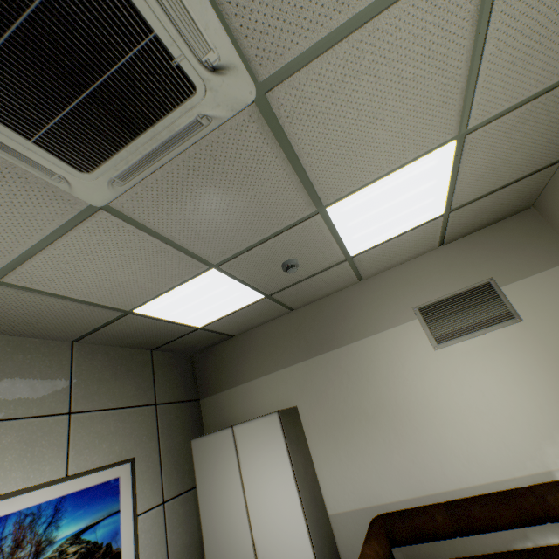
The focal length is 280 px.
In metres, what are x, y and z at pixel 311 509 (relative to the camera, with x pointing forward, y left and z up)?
(2.76, -0.31, -2.27)

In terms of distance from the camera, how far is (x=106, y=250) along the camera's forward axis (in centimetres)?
183

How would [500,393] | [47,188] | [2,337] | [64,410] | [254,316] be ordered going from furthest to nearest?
[254,316], [500,393], [64,410], [2,337], [47,188]

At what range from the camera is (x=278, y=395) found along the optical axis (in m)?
3.66

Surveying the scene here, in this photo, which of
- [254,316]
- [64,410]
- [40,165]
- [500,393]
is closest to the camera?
[40,165]

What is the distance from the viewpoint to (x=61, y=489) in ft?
7.48

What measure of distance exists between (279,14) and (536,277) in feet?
11.1

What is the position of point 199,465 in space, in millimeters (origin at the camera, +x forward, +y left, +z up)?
(3191, 913, -2119)

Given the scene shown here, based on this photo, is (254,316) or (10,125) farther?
(254,316)

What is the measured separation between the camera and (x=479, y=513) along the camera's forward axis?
238cm

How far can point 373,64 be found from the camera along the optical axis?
49.7 inches

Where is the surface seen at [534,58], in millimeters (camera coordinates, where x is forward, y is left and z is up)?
(1467, -1341, 1162)

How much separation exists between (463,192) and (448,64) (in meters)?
1.35

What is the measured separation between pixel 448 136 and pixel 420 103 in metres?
0.42

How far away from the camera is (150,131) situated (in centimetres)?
118

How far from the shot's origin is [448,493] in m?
2.68

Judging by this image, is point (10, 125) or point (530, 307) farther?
point (530, 307)

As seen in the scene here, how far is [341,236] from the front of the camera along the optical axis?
2.51 m

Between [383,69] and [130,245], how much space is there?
1743 mm

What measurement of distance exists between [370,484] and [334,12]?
3775 mm

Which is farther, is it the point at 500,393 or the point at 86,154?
the point at 500,393

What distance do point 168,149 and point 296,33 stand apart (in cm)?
71

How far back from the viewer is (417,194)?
226cm
